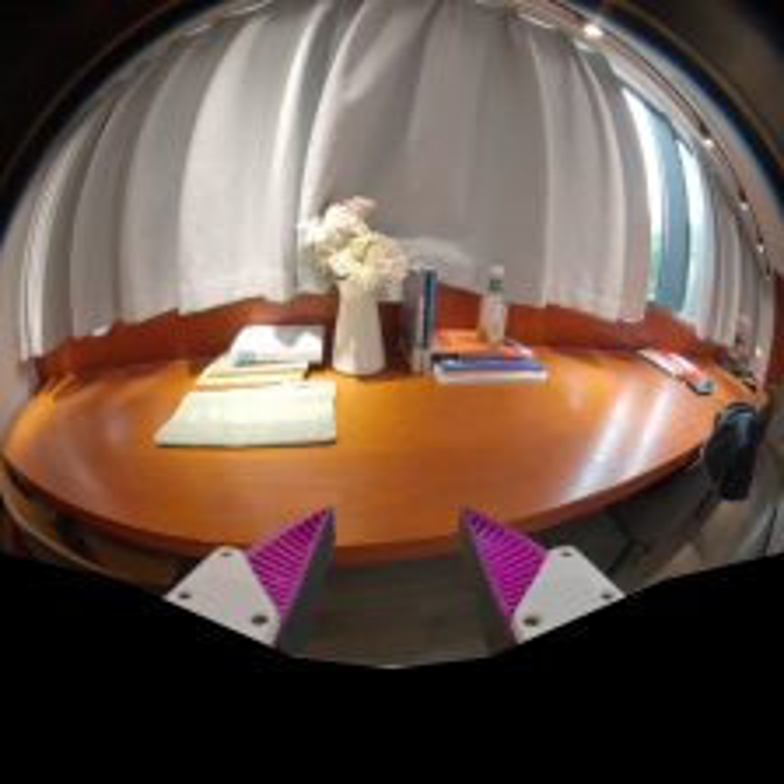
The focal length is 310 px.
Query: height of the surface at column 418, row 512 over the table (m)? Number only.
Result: 0.000
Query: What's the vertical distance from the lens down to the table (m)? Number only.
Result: 0.309
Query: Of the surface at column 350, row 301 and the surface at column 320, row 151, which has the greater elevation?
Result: surface at column 320, row 151
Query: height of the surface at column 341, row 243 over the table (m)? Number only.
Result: 0.297
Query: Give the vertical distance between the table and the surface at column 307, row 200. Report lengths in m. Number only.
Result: 0.395
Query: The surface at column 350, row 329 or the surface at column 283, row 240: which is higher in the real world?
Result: surface at column 283, row 240
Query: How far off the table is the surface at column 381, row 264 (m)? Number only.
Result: 0.254
